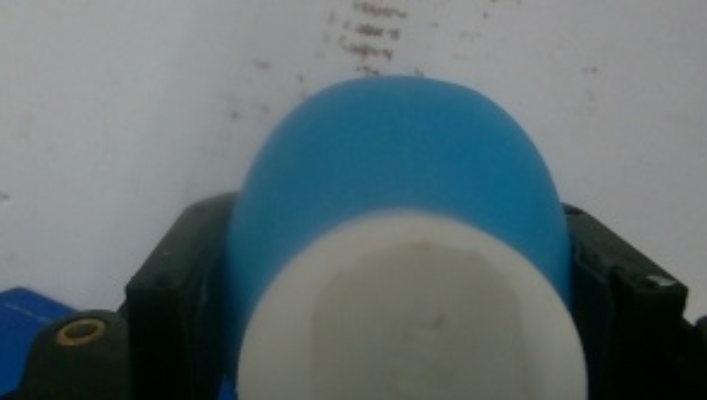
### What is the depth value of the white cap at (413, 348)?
Its depth is about 6.8 cm.

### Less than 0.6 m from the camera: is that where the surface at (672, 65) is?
yes

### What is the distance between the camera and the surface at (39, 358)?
6.2 cm or so.

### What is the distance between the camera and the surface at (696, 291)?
27.9 cm or so.

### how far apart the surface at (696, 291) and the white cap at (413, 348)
Roughly 27.4 cm.

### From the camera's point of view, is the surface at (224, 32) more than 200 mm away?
yes

